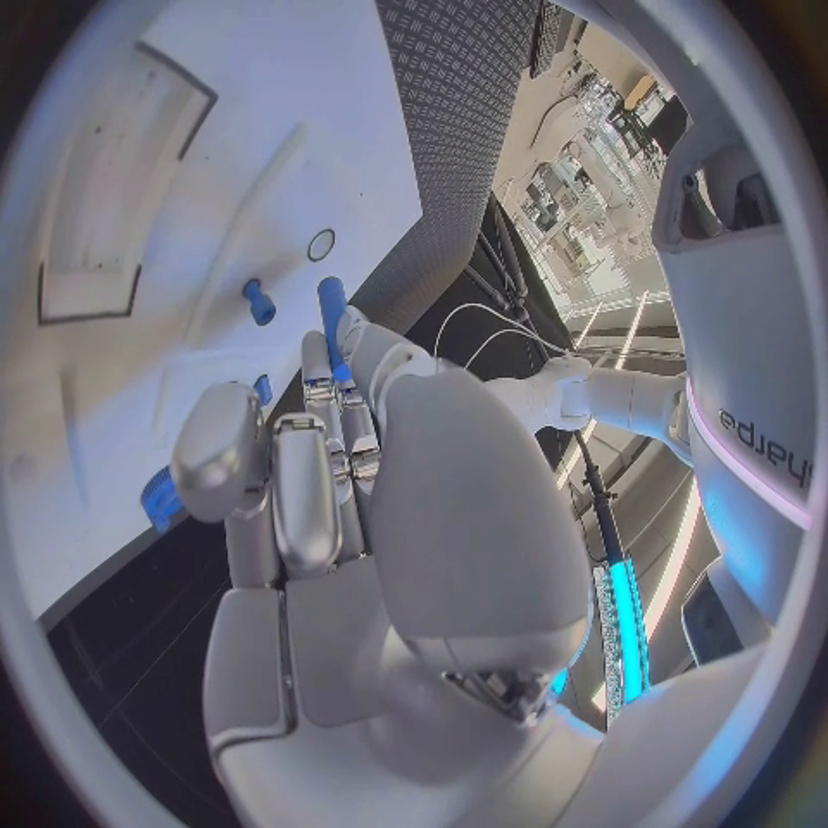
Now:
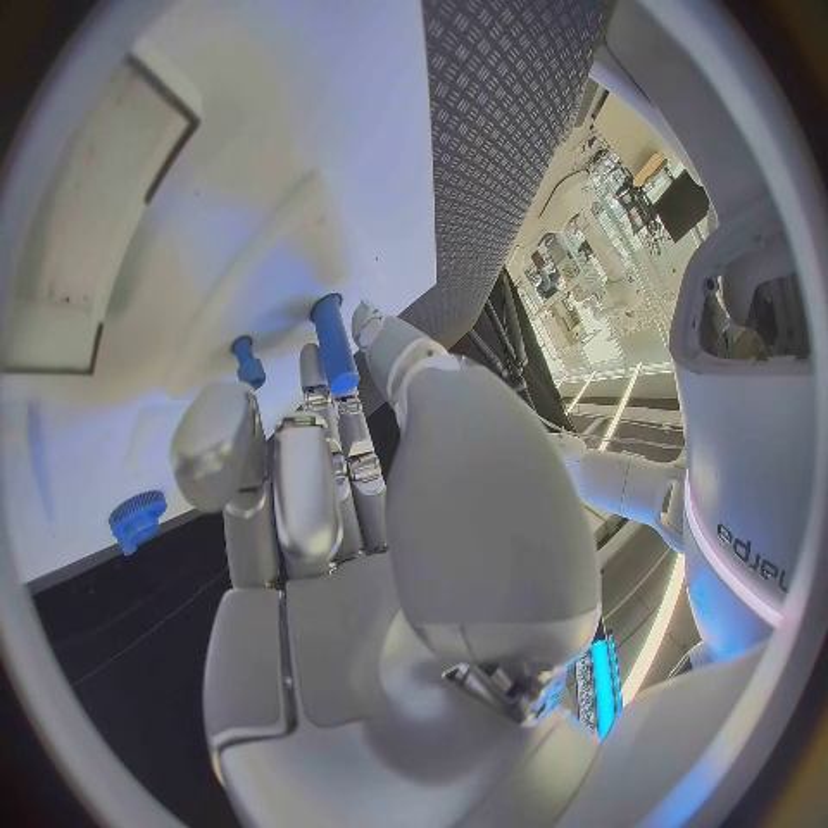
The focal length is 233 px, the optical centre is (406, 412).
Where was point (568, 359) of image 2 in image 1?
[573, 292]
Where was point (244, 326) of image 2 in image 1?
[253, 269]
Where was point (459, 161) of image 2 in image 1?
[426, 94]
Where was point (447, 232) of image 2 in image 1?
[426, 162]
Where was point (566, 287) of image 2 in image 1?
[565, 217]
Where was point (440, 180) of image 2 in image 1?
[411, 114]
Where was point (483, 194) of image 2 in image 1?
[455, 121]
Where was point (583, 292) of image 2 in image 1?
[584, 221]
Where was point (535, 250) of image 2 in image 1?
[530, 183]
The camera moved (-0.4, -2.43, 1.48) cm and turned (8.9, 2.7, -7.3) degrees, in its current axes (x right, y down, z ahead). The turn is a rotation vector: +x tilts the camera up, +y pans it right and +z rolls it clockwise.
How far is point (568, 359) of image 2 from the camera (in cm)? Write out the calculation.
Match in image 1: (573, 292)
Lens distortion: too large to triangulate
Estimated depth ≈ 351.9 cm
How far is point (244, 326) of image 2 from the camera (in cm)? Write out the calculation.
Match in image 1: (253, 269)
Lens distortion: too large to triangulate
Estimated depth ≈ 9.4 cm
